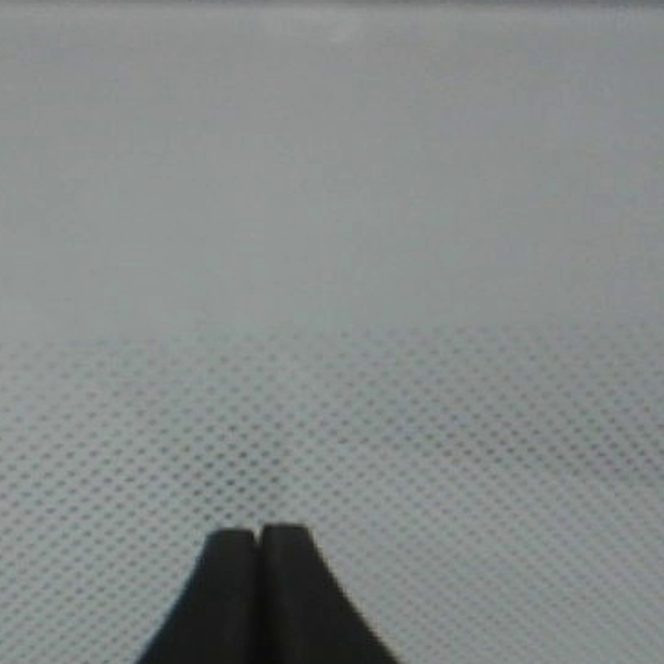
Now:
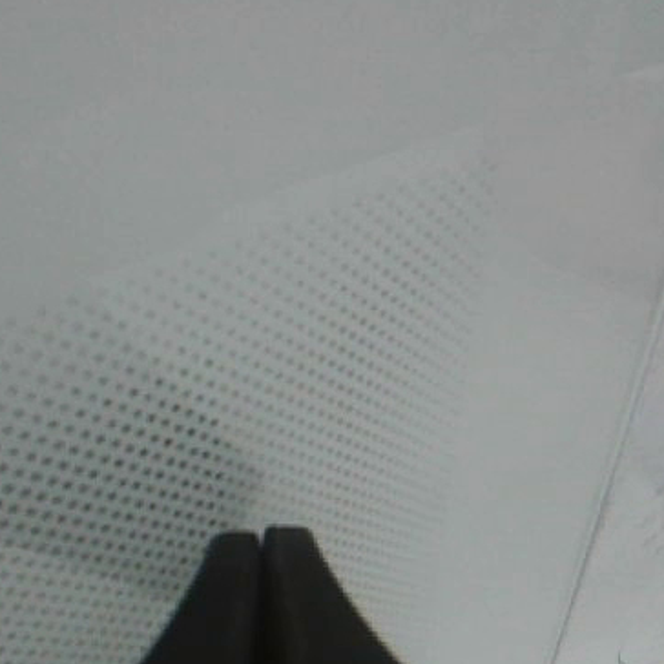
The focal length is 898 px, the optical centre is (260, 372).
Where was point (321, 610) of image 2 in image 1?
on the gripper
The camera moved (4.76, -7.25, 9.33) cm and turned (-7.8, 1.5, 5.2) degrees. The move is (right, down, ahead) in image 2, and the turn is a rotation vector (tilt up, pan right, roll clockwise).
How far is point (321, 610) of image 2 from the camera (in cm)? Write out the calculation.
Match in image 1: it moves with the camera, so can't triangulate
Depth by eye ≈ 9.4 cm
